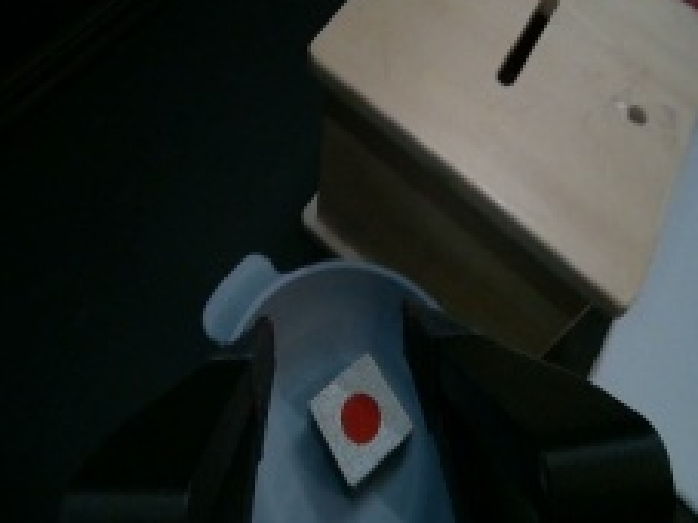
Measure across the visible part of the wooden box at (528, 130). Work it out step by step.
True size ≈ 14.6 cm
Opposite edges: (331, 22), (665, 205)
Size in pixels = sqrt((665 - 331)^2 + (205 - 22)^2) = 381 px
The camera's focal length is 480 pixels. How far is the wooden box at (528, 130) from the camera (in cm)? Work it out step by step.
Depth = focal length * true size / size in pixels = 480 * 14.6 / 381 = 18.4 cm
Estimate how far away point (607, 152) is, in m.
0.195
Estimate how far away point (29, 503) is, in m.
0.233
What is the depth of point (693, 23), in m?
0.227
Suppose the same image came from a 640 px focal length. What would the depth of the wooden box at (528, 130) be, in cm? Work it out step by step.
Depth = focal length * true size / size in pixels = 640 * 14.6 / 381 = 24.5 cm
